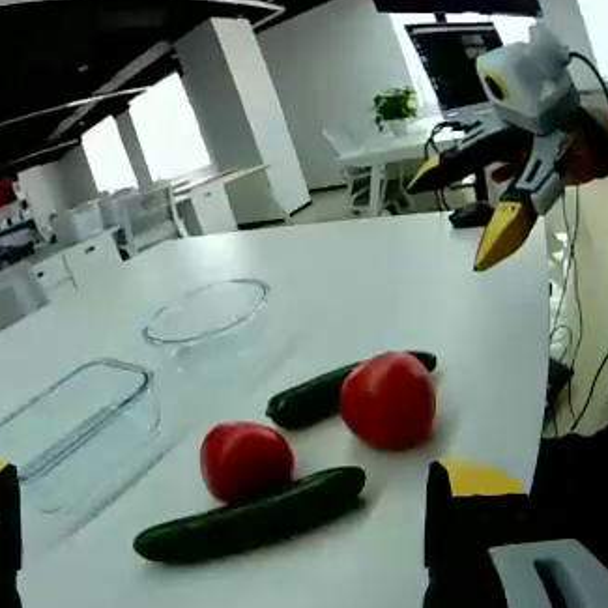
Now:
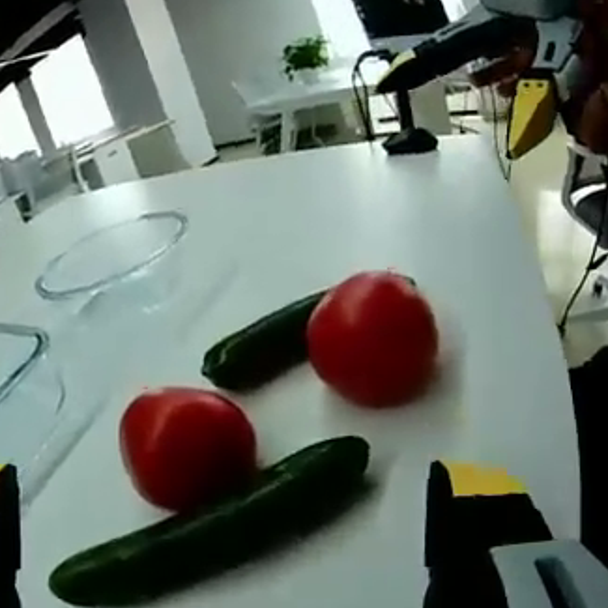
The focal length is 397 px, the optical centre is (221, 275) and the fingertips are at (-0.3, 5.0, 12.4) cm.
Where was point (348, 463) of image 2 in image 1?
[353, 484]
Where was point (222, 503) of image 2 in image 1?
[261, 498]
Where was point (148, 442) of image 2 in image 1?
[220, 456]
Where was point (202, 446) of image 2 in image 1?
[257, 462]
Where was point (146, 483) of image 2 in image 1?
[214, 483]
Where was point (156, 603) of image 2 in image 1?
[209, 564]
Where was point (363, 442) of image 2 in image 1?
[362, 472]
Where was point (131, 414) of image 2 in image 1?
[211, 437]
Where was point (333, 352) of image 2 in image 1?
[357, 409]
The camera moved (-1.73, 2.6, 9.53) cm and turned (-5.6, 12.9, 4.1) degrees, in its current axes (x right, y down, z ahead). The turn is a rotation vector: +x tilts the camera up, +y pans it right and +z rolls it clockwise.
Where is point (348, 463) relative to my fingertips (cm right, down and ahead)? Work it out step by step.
In image 1: (353, 484)
Lens distortion: too large to triangulate
Depth ≈ 15.8 cm
Right of the camera ≈ 5.7 cm
Down from the camera ≈ 8.5 cm
From the fingertips = (right, down, depth) - fingertips = (5.7, 8.5, 15.8) - (-0.3, 5.0, 12.4) = (6.0, 3.5, 3.4) cm
Would the fingertips close on that exact spot? no
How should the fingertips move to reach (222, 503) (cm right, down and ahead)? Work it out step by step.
In image 1: (261, 498)
Lens distortion: too large to triangulate
Depth ≈ 15.4 cm
Right of the camera ≈ 0.0 cm
Down from the camera ≈ 10.0 cm
From the fingertips = (right, down, depth) - fingertips = (0.0, 10.0, 15.4) - (-0.3, 5.0, 12.4) = (0.3, 5.0, 3.0) cm
Would the fingertips close on that exact spot? no
